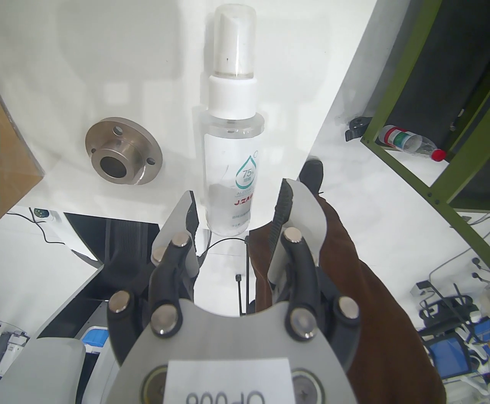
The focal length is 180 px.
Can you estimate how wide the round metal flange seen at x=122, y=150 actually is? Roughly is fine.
It measures about 2 inches.
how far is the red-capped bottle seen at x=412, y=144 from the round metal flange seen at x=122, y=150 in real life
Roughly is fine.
Estimated: 31 inches.
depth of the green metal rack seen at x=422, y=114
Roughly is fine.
That's 22 inches.
